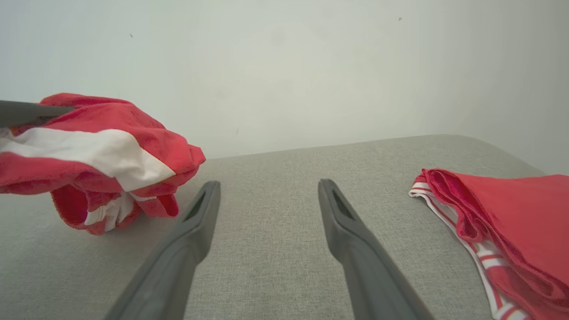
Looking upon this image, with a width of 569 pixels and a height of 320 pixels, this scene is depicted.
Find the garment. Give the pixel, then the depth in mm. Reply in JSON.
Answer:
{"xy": [82, 142], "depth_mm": 168}

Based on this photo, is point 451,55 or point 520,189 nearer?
point 520,189

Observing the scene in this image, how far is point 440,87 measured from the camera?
566mm

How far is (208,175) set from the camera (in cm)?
39.3

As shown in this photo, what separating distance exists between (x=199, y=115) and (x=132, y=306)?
1.933 feet

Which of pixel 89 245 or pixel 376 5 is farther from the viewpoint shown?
pixel 376 5

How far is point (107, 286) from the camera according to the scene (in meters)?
0.215

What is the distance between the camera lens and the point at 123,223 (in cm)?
27.8

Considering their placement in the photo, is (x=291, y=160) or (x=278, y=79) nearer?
(x=291, y=160)

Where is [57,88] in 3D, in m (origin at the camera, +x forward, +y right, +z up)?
(0.578, -0.545, 0.174)

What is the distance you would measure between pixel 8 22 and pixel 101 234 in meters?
0.617

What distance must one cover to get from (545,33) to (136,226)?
2.692 ft

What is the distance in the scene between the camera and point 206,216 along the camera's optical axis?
89 millimetres

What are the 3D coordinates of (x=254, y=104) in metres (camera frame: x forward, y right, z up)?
(0.591, -0.071, 0.129)

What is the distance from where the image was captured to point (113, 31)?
532 mm

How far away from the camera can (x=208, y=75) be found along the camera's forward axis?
56.5cm

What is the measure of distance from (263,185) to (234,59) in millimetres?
337

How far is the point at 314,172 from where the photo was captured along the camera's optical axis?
36.3 cm
